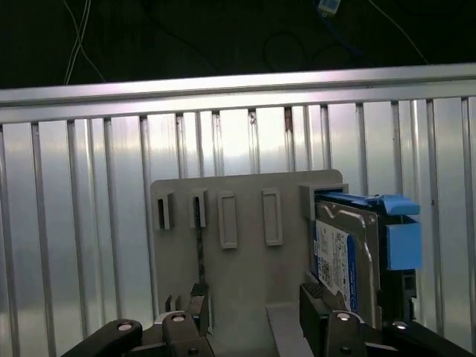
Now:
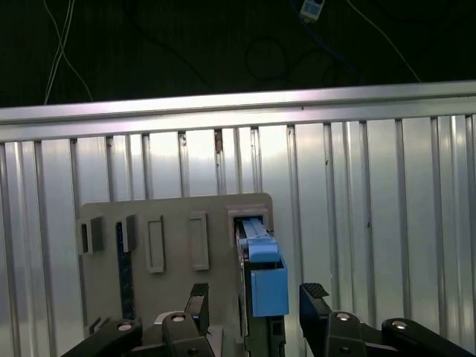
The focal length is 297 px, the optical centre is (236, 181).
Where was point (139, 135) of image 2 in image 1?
[209, 113]
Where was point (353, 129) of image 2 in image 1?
[420, 107]
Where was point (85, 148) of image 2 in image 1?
[155, 125]
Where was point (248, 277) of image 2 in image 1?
[384, 231]
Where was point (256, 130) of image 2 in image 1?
[324, 108]
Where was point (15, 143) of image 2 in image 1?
[85, 121]
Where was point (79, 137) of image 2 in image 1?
[149, 115]
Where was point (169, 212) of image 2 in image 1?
[242, 188]
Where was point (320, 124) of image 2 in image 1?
[388, 102]
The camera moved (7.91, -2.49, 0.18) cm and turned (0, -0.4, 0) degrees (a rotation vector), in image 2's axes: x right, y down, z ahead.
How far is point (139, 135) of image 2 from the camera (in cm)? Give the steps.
Match in image 1: (209, 113)
Lens distortion: small
Without the rotation = (209, 113) rotated by (0, 0.4, 0) degrees = (211, 113)
Shift in x = 211 - 139 = 72 px
Pixels from centre = 211 - 236 = -25 px
Depth = (focal length · move right - pixels from centre · move ahead) / shift = (297 · 7.91 - (-25) · 0.18) / 72 = (2349.27 - (-4.5)) / 72 = 2353.77 / 72 = 32.7 cm
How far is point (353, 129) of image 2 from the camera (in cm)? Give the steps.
Match in image 1: (420, 107)
Lens distortion: small
Without the rotation = (420, 107) rotated by (0, 0.4, 0) degrees = (423, 107)
Shift in x = 423 - 353 = 70 px
Pixels from centre = 423 - 236 = 187 px
Depth = (focal length · move right - pixels from centre · move ahead) / shift = (297 · 7.91 - 187 · 0.18) / 70 = (2349.27 - 33.66) / 70 = 2315.61 / 70 = 33.1 cm
